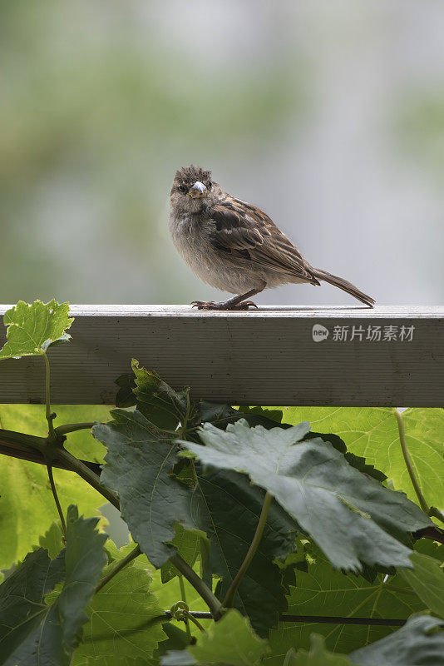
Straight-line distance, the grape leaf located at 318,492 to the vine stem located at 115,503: 0.128 m.
